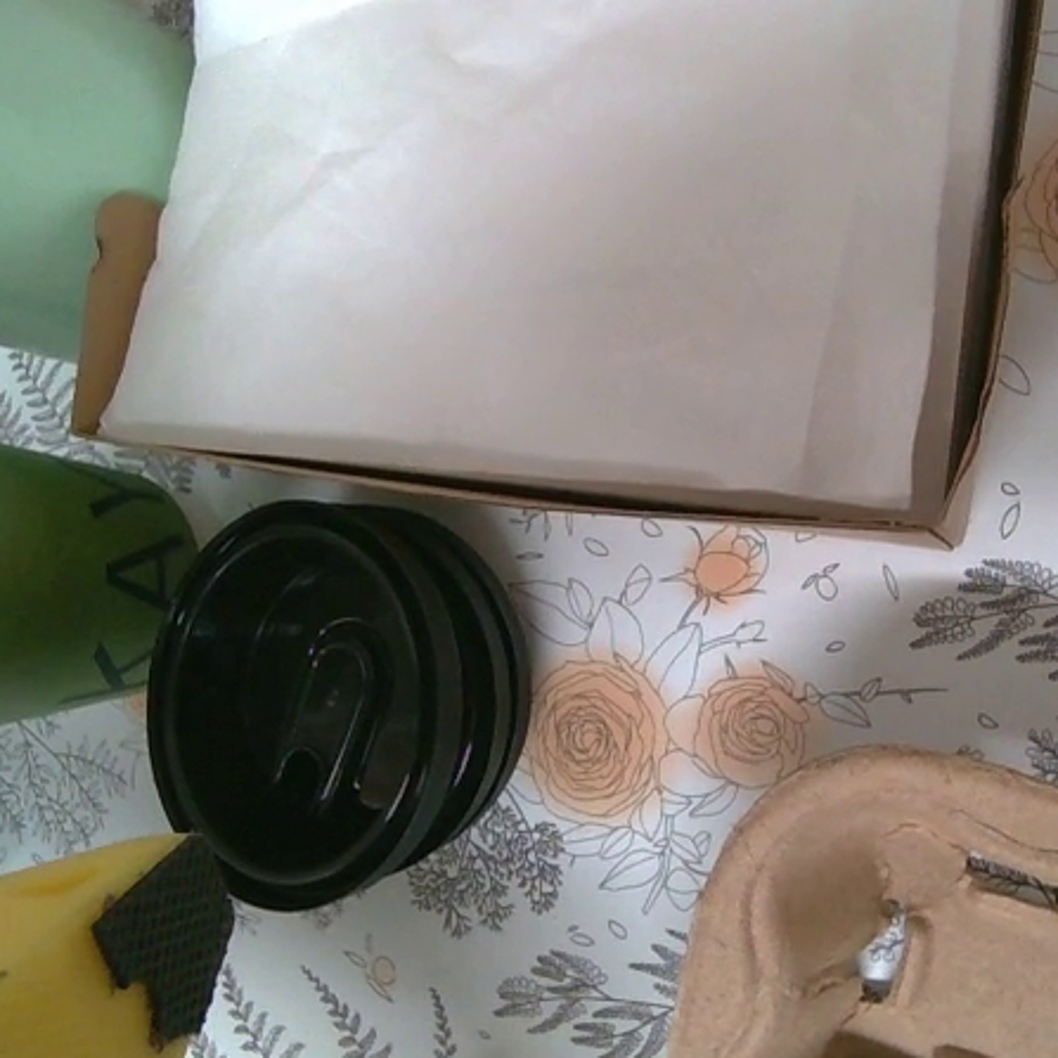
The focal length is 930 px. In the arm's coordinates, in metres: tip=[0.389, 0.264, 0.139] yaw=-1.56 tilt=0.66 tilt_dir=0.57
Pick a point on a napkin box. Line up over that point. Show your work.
Napkin box: pixel (126, 218)
Going straight down, the gripper lands at: (844, 758)
Gap right in the picture ≈ -0.174 m
Gap up in the picture ≈ 0.129 m
Picture right, in the arm's axes = (cos(yaw), sin(yaw)) = (cos(-1.56), sin(-1.56)) = (0.011, -1.000)
Picture up, in the arm's axes = (-sin(yaw), cos(yaw)) = (1.000, 0.011)
Move = gap right × picture right + gap up × picture up = -0.174 × (0.011, -1.000) + 0.129 × (1.000, 0.011) = (0.127, 0.175) m
Target = tip + move = (0.389, 0.264) + (0.127, 0.175) = (0.516, 0.439) m
Distance to move = √(0.127² + 0.175²) = 0.216 m
Lined up to begin with (within 0.02 m)? 0.216 ≥ 0.02, so no
